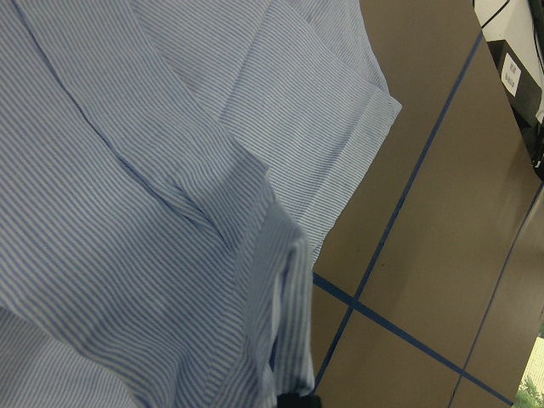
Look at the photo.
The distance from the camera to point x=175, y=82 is 0.260 meters.
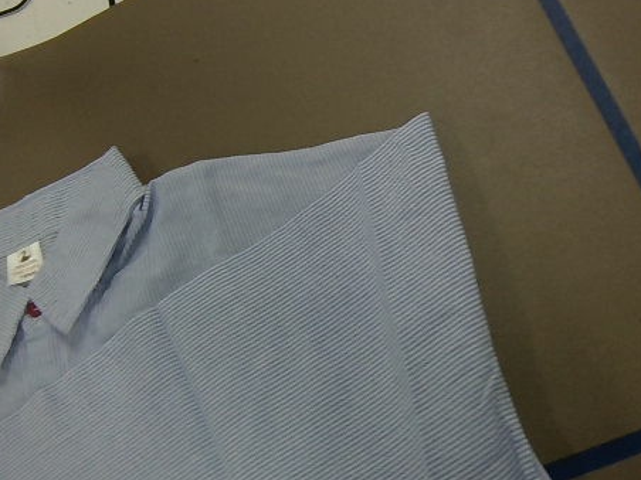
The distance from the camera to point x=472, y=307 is 0.324 meters.
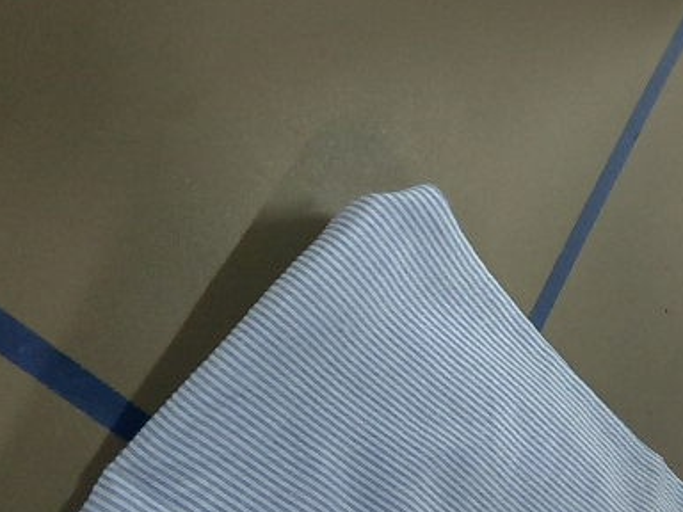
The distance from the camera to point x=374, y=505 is 0.306 meters.
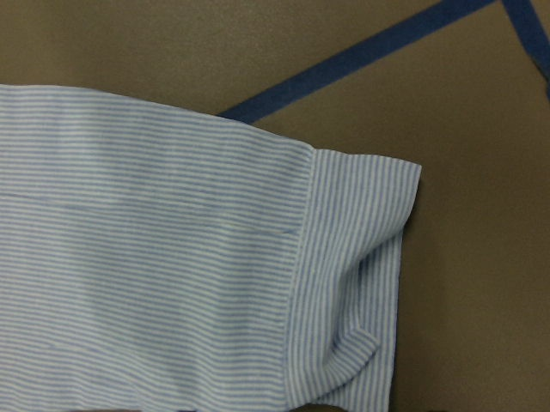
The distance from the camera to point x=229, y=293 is 0.165 meters.
